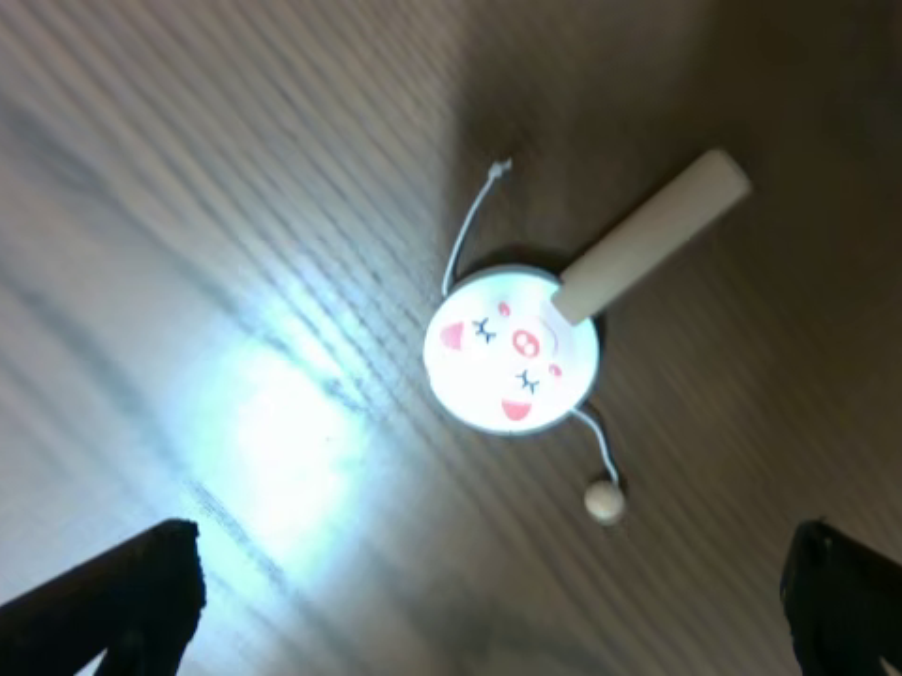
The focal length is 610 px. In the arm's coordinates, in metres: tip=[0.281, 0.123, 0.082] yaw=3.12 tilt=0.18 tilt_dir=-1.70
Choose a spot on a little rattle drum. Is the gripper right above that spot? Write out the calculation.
Little rattle drum: at (510, 337)
Where the gripper would land: (475, 374)
Offset right in the image: about 0.010 m
Offset up in the image: about 0.011 m
Image right, in the arm's axes = (cos(yaw), sin(yaw)) = (cos(3.12), sin(3.12)) = (-1.000, 0.022)
Image up, in the arm's axes = (-sin(yaw), cos(yaw)) = (-0.022, -1.000)
Move = offset right * image right + offset up * image up = 0.010 * (-1.000, 0.022) + 0.011 * (-0.022, -1.000) = (-0.010, -0.011) m
Goal = tip + move = (0.281, 0.123) + (-0.010, -0.011) = (0.271, 0.112) m
Distance to move = sqrt((-0.010)^2 + (-0.011)^2) = 0.015 m
Lined up (within 0.02 m)? 0.015 < 0.02, so yes
